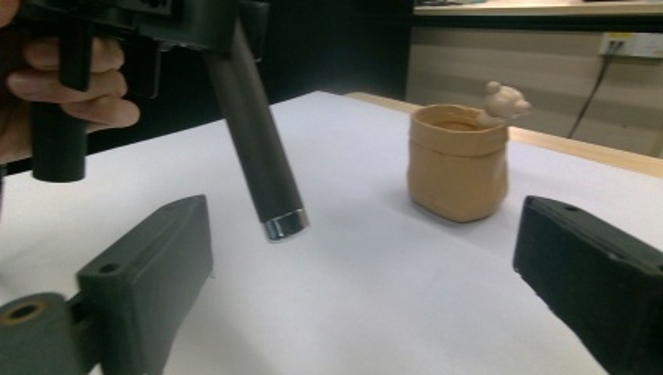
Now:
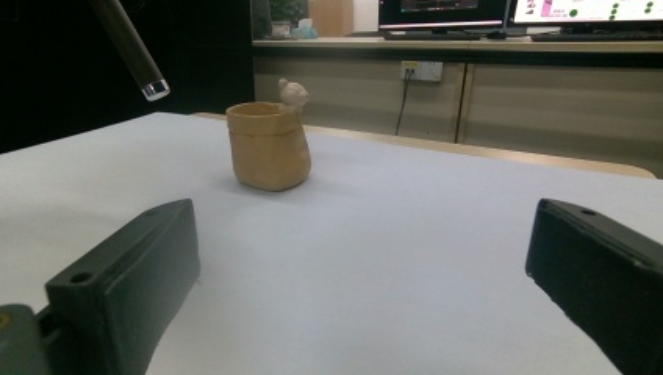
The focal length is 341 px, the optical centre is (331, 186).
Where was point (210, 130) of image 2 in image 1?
[373, 120]
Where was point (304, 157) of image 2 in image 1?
[500, 184]
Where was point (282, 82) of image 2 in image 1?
[492, 85]
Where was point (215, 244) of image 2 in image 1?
[387, 291]
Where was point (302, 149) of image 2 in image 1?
[501, 174]
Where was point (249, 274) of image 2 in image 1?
[434, 355]
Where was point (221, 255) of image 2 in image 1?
[396, 311]
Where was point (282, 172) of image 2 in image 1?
[471, 202]
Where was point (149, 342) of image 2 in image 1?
on the gripper
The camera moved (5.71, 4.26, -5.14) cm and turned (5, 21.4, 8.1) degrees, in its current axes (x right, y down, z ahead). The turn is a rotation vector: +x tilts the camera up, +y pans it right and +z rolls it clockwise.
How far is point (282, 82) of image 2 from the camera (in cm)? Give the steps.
Same point in image 1: (492, 85)
Lens distortion: small
Corrected for the turn = (492, 85) rotated by (-5, -21.4, -8.1) degrees = (341, 113)
Parallax in x = 341 - 282 = 59 px
Pixels from centre = 341 - 331 = 10 px
Depth = (focal length * move right - pixels from centre * move ahead) / parallax = (341 * 5.71 - 10 * (-5.14)) / 59 = (1947.11 - (-51.4)) / 59 = 1998.51 / 59 = 33.9 cm
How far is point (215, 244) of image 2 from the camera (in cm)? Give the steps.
Same point in image 1: (387, 291)
Lens distortion: small
Corrected for the turn = (387, 291) rotated by (-5, -21.4, -8.1) degrees = (275, 325)
Parallax in y = 325 - 244 = 81 px
Pixels from centre = 325 - 186 = 139 px
Depth = (focal length * move down - pixels from centre * move ahead) / parallax = (341 * 4.26 - 139 * (-5.14)) / 81 = (1452.66 - (-714.46)) / 81 = 2167.12 / 81 = 26.8 cm
